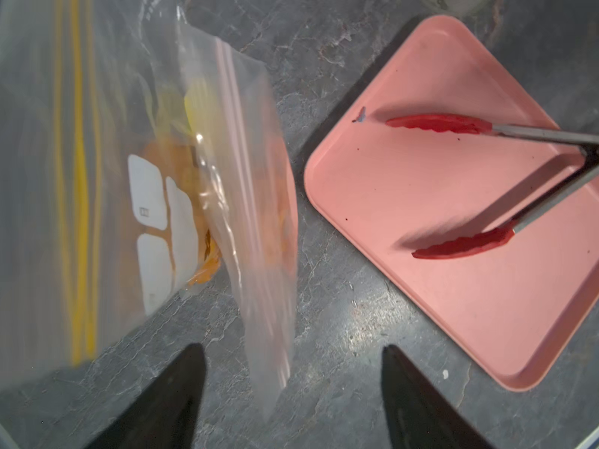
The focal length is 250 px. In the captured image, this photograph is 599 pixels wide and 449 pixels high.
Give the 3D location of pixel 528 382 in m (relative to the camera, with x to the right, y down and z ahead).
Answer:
(0.225, 0.146, 0.260)

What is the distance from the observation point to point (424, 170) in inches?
9.85

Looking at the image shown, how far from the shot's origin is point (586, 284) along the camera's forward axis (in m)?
0.277

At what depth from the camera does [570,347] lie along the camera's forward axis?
0.918ft

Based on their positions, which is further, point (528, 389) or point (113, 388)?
point (528, 389)

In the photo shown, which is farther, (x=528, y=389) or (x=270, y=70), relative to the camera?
(x=528, y=389)

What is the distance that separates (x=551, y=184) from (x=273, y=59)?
1.016 feet

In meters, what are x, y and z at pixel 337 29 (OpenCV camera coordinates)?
(0.036, -0.177, 0.239)

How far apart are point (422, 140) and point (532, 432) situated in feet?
1.004

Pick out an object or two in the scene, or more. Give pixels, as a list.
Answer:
- zip [240, 128]

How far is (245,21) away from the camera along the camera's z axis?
22.7cm

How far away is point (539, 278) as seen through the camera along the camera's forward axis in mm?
271

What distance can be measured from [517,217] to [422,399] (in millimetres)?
251

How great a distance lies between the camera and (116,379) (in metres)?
0.217

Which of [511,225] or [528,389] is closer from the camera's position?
[511,225]

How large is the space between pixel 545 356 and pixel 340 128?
29.7cm

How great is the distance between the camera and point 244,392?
0.765ft

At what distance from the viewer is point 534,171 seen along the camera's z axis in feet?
0.879
